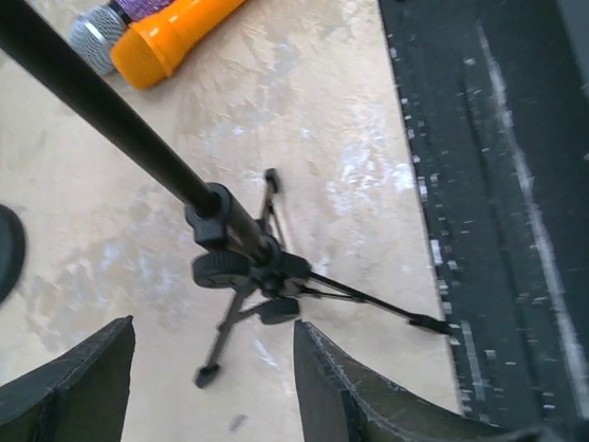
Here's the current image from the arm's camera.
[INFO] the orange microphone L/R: Left
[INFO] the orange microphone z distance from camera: 36 centimeters
